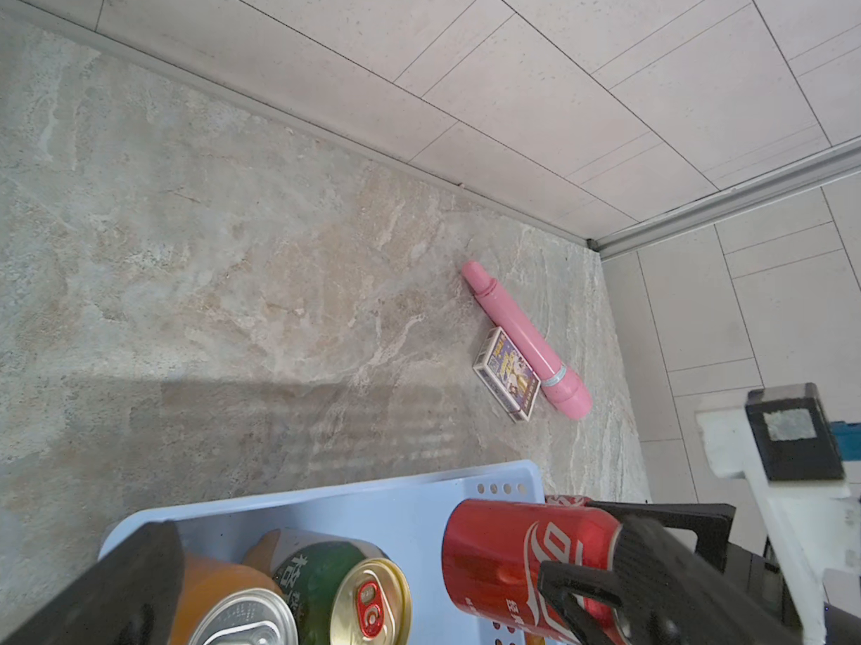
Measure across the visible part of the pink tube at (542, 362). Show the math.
Actual size: about 22.6 cm
Opposite edges: (462, 269), (586, 414)
Size in the image = sqrt((586 - 462)^2 + (414 - 269)^2) = 191 px
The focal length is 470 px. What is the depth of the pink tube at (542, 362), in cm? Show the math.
Depth = focal length * actual size / size in the image = 470 * 22.6 / 191 = 55.6 cm
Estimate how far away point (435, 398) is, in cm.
46.2
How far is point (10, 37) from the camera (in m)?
0.31
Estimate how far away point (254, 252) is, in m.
0.38
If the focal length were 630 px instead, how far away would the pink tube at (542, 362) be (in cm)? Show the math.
Depth = focal length * actual size / size in the image = 630 * 22.6 / 191 = 74.5 cm
